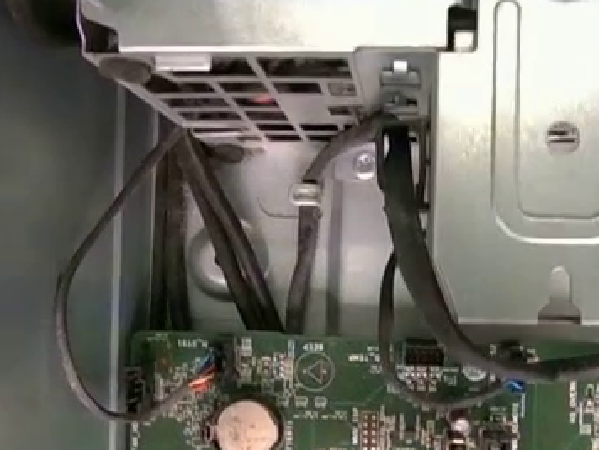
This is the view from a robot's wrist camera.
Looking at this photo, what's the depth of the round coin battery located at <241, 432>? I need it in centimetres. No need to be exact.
21 cm.
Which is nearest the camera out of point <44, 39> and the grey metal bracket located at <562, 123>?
The grey metal bracket located at <562, 123>.
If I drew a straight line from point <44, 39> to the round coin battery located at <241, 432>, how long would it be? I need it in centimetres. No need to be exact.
12 cm.
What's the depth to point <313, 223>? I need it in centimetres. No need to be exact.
23 cm.
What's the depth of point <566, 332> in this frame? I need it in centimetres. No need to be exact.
21 cm.
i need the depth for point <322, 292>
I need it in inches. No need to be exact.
9 in.
